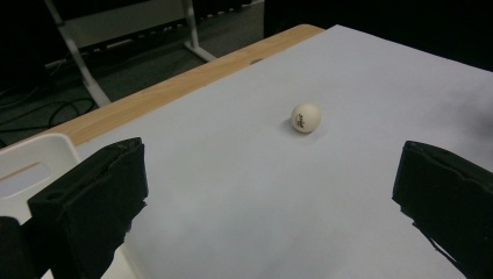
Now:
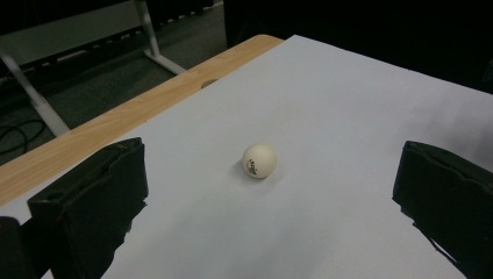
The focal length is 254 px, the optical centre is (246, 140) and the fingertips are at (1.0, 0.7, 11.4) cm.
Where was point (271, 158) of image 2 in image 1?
[317, 115]
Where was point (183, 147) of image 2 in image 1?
[237, 105]
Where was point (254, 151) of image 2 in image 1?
[302, 108]
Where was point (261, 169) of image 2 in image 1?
[308, 123]
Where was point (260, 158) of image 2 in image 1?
[308, 114]
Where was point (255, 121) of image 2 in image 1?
[300, 91]
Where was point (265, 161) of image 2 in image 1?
[312, 116]
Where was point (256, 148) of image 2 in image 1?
[305, 105]
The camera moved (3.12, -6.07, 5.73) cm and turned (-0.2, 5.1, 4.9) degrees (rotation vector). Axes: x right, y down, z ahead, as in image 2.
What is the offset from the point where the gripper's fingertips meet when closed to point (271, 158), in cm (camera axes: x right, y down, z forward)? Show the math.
Same point in image 1: (317, 115)
Lens distortion: small
With the camera's turn undone = (317, 115) rotated by (0.2, -5.1, -4.9) degrees = (291, 110)
Shift in y = 110 - 158 = -48 px
Pixels from centre = 110 - 140 = -30 px
Depth = (focal length * move down - pixels from centre * move ahead) / shift = (254 * (-6.07) - (-30) * 5.73) / (-48) = (-1541.78 - (-171.9)) / (-48) = -1369.88 / (-48) = 28.5 cm
Right of the camera = (x - centre x) * depth / focal length = (271 - 246) * 28.5 / 254 = 2.8 cm
Down from the camera = (y - centre y) * depth / focal length = (158 - 140) * 28.5 / 254 = 2.0 cm
From the fingertips = (right, down, depth) - fingertips = (2.8, 2.0, 28.5) - (1.0, 0.7, 11.4) = (1.8, 1.3, 17.1) cm
Between the fingers? no
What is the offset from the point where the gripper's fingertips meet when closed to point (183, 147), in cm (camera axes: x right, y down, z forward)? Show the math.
Same point in image 1: (237, 105)
Lens distortion: small
With the camera's turn undone = (237, 105) rotated by (0.2, -5.1, -4.9) degrees = (211, 106)
Shift in y = 106 - 147 = -41 px
Pixels from centre = 106 - 140 = -34 px
Depth = (focal length * move down - pixels from centre * move ahead) / shift = (254 * (-6.07) - (-34) * 5.73) / (-41) = (-1541.78 - (-194.82)) / (-41) = -1346.96 / (-41) = 32.9 cm
Right of the camera = (x - centre x) * depth / focal length = (183 - 246) * 32.9 / 254 = -8.2 cm
Down from the camera = (y - centre y) * depth / focal length = (147 - 140) * 32.9 / 254 = 0.9 cm
From the fingertips = (right, down, depth) - fingertips = (-8.2, 0.9, 32.9) - (1.0, 0.7, 11.4) = (-9.2, 0.2, 21.5) cm
Between the fingers? no
